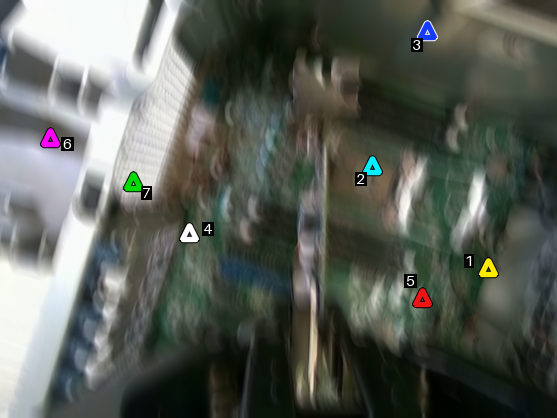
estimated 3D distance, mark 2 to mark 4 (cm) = 18.0
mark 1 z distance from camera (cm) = 32.2
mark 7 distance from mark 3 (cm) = 21.5
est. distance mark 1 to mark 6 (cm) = 43.7
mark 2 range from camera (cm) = 31.7
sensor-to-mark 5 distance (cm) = 32.4
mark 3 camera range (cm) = 22.1
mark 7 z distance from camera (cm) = 23.4
